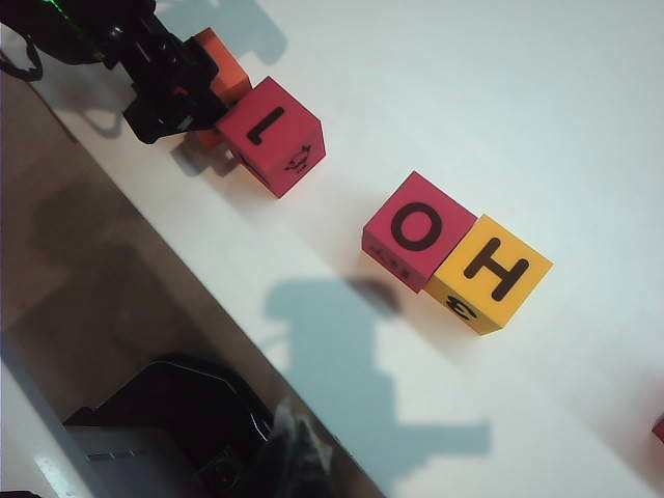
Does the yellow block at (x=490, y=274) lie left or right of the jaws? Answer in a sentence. In the photo, the yellow block at (x=490, y=274) is found to the right of the gripper.
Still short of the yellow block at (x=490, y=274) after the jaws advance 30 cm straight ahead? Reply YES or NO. NO
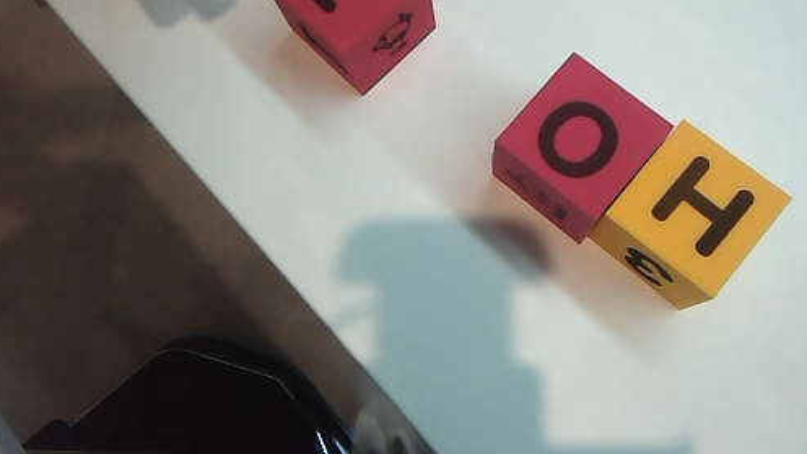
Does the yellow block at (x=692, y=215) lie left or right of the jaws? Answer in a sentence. In the photo, the yellow block at (x=692, y=215) is found to the right of the gripper.
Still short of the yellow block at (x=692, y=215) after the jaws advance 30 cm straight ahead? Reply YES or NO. NO
